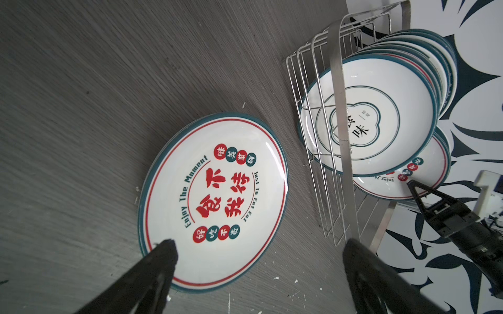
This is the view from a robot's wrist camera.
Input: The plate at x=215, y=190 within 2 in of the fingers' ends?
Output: No.
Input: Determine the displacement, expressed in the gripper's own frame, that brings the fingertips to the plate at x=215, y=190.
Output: Left by 1.9 in, down by 1.8 in and forward by 4.2 in.
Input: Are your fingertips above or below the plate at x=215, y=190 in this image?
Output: Below.
